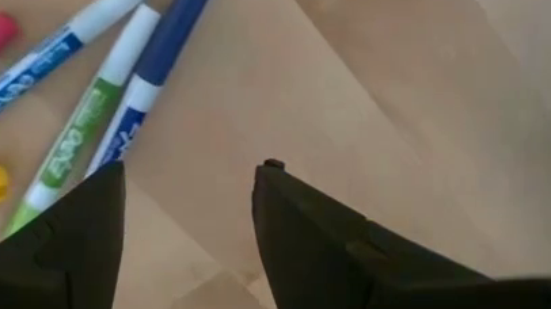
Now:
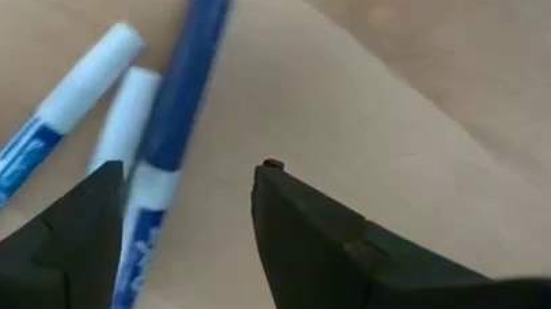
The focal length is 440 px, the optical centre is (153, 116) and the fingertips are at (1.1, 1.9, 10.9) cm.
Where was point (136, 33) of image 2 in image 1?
out of view
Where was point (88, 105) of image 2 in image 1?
[106, 25]
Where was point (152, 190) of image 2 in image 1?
[139, 96]
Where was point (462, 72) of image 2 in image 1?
[376, 54]
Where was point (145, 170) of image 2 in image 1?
[137, 81]
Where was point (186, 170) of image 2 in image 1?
[167, 86]
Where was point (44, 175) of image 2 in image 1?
[64, 71]
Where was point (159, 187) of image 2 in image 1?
[145, 95]
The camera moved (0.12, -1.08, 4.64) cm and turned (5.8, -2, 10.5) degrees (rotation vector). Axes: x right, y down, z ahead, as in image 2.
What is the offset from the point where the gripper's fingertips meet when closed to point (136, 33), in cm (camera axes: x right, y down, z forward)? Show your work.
In image 1: out of view, so can't triangulate
Estimated depth: about 11.8 cm
Right of the camera = (x - centre x) * depth / focal length = (136 - 153) * 11.8 / 440 = -0.5 cm
Down from the camera = (y - centre y) * depth / focal length = (33 - 116) * 11.8 / 440 = -2.2 cm
Offset = (right, down, depth) - fingertips = (-0.5, -2.2, 11.8) - (1.1, 1.9, 10.9) = (-1.6, -4.1, 0.9) cm
Between the fingers? no
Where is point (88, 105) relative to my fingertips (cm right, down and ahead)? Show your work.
In image 1: (106, 25)
Lens distortion: small
Corrected for the turn = (106, 25) rotated by (-5.8, 2, -10.5) degrees = (111, 79)
Shift in y = 79 - 105 = -26 px
Pixels from centre = 79 - 116 = -37 px
Depth = (focal length * move down - pixels from centre * move ahead) / shift = (440 * (-1.08) - (-37) * 4.64) / (-26) = (-475.2 - (-171.68)) / (-26) = -303.52 / (-26) = 11.7 cm
Right of the camera = (x - centre x) * depth / focal length = (88 - 153) * 11.7 / 440 = -1.7 cm
Down from the camera = (y - centre y) * depth / focal length = (105 - 116) * 11.7 / 440 = -0.3 cm
Offset = (right, down, depth) - fingertips = (-1.7, -0.3, 11.7) - (1.1, 1.9, 10.9) = (-2.8, -2.2, 0.8) cm
Between the fingers? maybe
